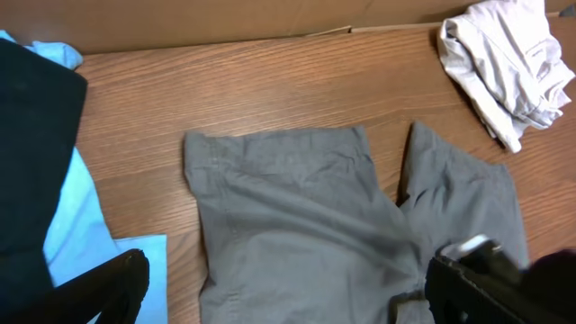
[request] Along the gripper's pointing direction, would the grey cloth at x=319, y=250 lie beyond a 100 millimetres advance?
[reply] yes
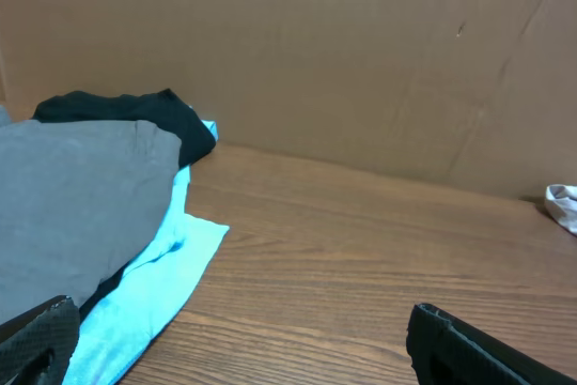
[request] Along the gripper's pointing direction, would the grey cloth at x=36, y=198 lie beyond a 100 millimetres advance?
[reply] yes
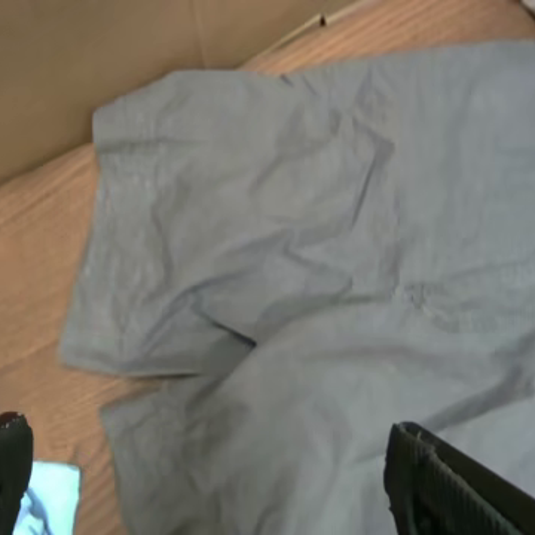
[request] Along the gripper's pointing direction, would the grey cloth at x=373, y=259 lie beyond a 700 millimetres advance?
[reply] no
